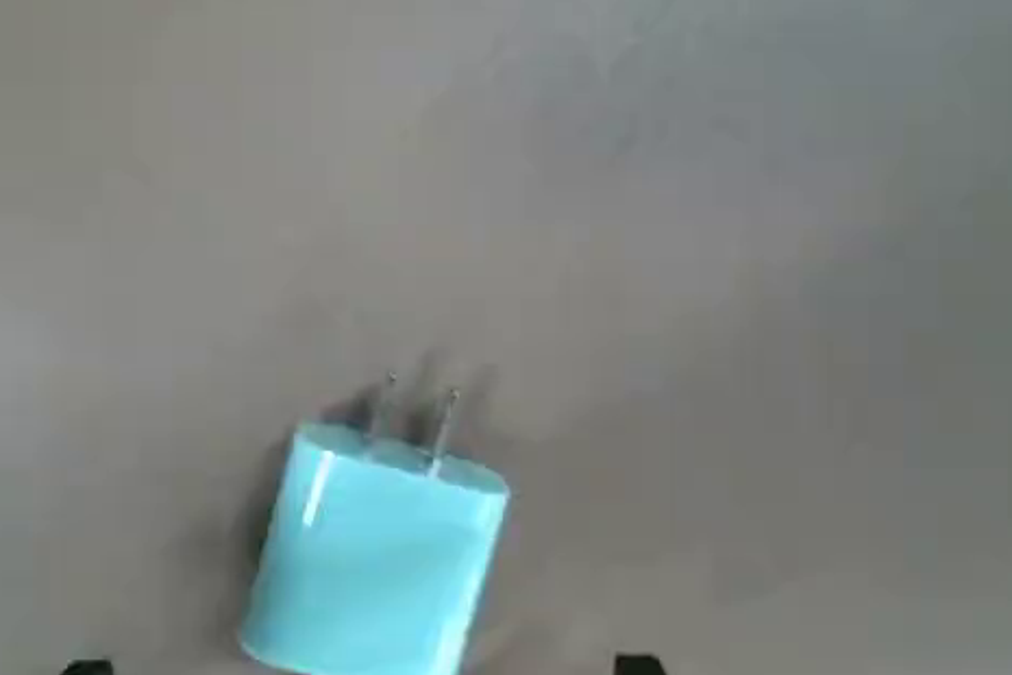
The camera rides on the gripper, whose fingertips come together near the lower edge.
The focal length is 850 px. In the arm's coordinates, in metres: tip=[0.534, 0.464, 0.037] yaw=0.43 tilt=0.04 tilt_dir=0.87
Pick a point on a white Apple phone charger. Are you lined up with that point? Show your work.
White Apple phone charger: at (373, 556)
Spot straight below the gripper: (372, 655)
Offset right in the picture ≈ 0.000 m
Offset up in the picture ≈ 0.020 m
Picture right, in the arm's axes = (cos(yaw), sin(yaw)) = (cos(0.43), sin(0.43)) = (0.909, 0.417)
Picture up, in the arm's axes = (-sin(yaw), cos(yaw)) = (-0.417, 0.909)
Move = offset right · picture right + offset up · picture up = 0.000 · (0.909, 0.417) + 0.020 · (-0.417, 0.909) = (-0.008, 0.018) m
New position = tip + move = (0.534, 0.464) + (-0.008, 0.018) = (0.526, 0.482) m
Distance to move = √((-0.008)² + 0.018²) = 0.01970 m
Lined up (within 0.02 m)? 0.01970 < 0.02, so yes
